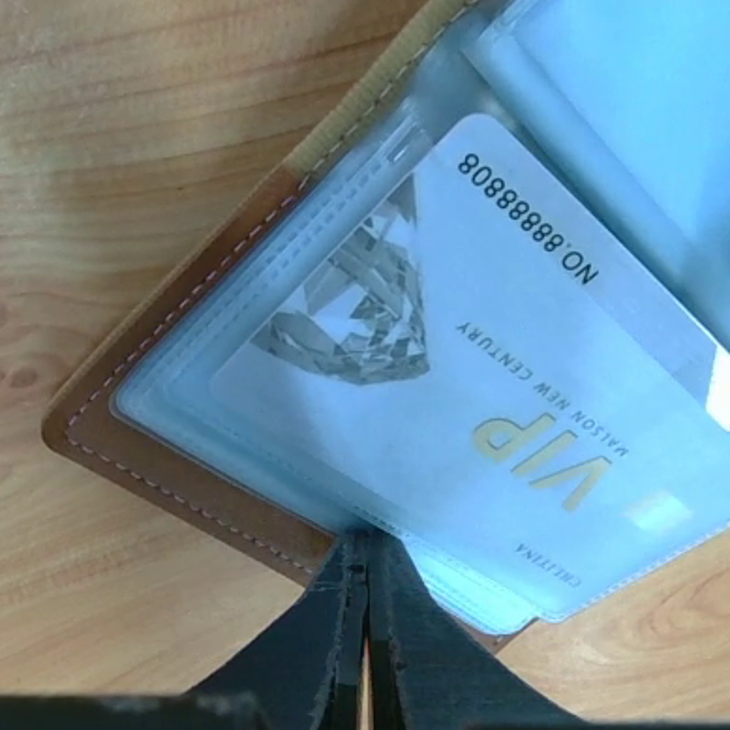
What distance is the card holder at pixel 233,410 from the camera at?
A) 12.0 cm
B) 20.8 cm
A
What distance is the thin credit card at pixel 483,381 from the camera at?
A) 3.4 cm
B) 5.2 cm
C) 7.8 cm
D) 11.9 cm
D
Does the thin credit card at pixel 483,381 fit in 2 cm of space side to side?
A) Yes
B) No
B
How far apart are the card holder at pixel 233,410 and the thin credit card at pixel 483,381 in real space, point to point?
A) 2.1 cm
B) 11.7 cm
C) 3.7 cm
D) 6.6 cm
C
